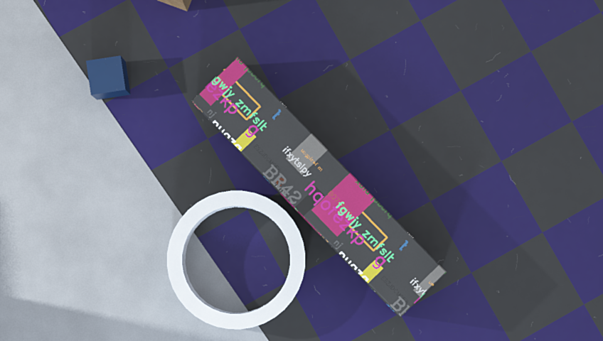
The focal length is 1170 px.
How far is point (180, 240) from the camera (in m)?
0.820
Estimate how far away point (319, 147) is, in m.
0.811
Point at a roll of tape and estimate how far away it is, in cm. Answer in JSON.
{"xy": [183, 278], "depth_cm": 81.7}
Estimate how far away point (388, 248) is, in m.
0.806
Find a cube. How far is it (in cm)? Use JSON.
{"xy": [108, 77], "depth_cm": 82.8}
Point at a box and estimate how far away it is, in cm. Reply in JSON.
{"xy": [318, 187], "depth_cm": 80.9}
